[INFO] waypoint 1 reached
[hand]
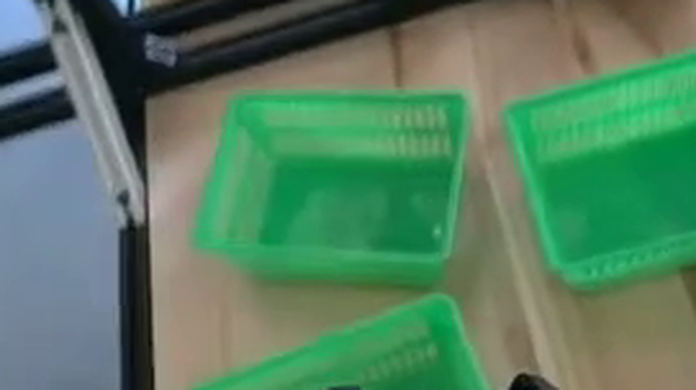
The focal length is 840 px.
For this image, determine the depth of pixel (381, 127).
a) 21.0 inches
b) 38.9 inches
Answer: a
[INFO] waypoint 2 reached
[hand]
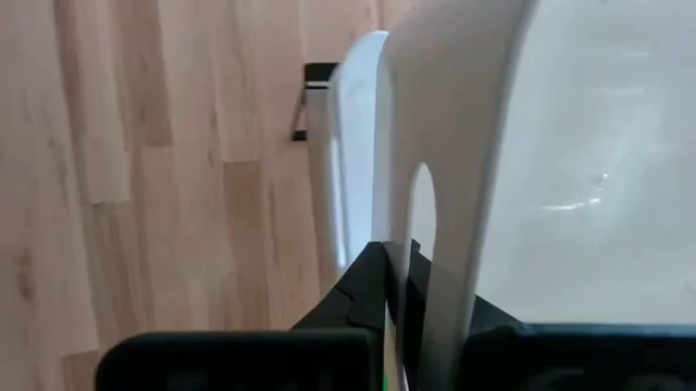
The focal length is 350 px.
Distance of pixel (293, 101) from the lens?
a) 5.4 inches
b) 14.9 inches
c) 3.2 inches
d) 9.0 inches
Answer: b
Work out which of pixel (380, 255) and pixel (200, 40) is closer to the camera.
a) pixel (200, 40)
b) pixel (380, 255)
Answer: b
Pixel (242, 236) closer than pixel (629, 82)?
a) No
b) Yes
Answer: a
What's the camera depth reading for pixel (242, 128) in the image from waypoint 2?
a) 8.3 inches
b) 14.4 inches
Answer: b
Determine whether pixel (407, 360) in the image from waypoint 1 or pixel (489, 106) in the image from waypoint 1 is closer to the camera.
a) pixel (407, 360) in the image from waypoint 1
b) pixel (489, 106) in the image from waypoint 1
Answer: a
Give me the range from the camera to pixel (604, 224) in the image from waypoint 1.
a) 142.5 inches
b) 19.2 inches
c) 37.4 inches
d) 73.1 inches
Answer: b
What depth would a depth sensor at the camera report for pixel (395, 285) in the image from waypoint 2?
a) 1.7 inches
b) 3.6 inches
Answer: b
